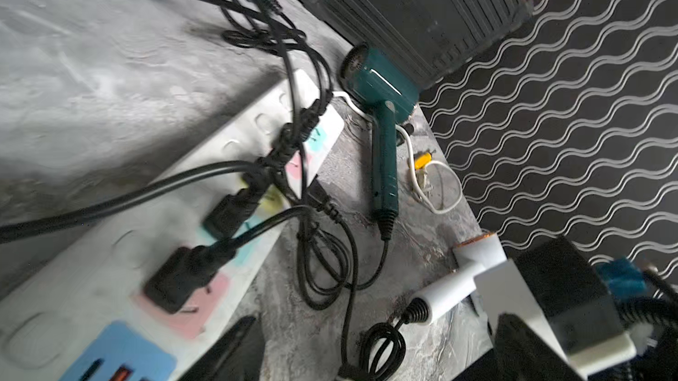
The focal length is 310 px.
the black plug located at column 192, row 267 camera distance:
14.4 cm
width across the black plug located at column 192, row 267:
2.4 cm
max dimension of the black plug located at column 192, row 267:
3.9 cm
